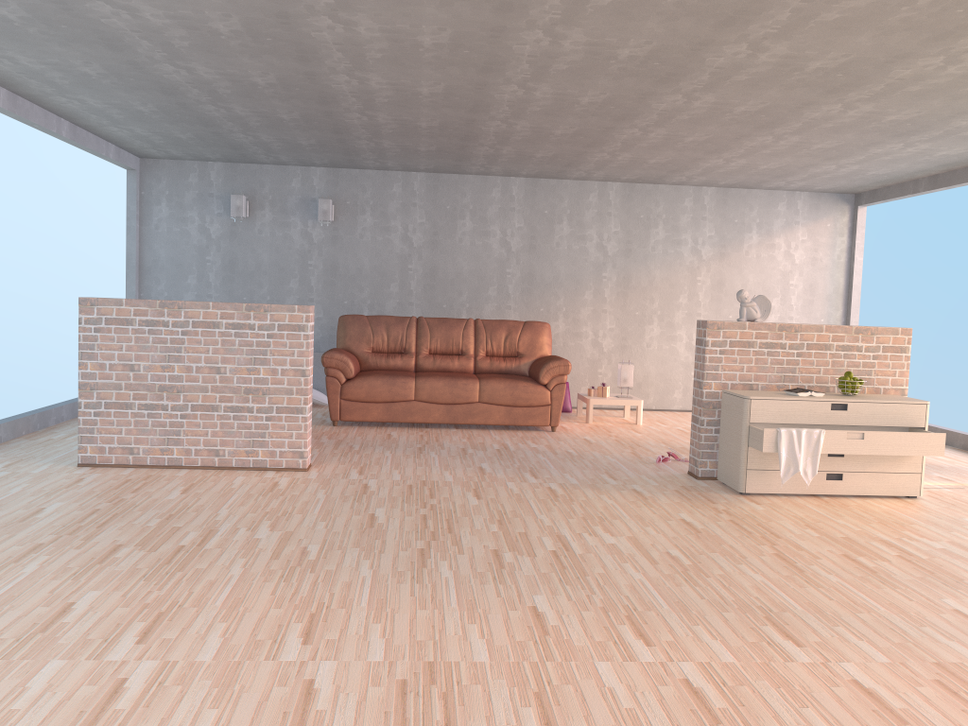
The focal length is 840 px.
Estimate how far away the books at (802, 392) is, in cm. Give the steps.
Opposite edges: (785, 391), (824, 394)
Physical size ≈ 24.8 cm
Size in the image = √((824 - 785)² + (394 - 391)²) = 39 px
Distance = focal length · physical size / size in the image = 840 · 24.8 / 39 = 534.2 cm
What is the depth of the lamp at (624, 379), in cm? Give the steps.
Opposite edges: (626, 362), (625, 396)
Physical size ≈ 34.3 cm
Size in the image = √((626 - 625)² + (396 - 362)²) = 34 px
Distance = focal length · physical size / size in the image = 840 · 34.3 / 34 = 847.4 cm
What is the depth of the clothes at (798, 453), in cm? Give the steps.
Opposite edges: (807, 428), (807, 486)
Physical size ≈ 34.1 cm
Size in the image = 486 - 428 = 58 px
Distance = focal length · physical size / size in the image = 840 · 34.1 / 58 = 493.9 cm
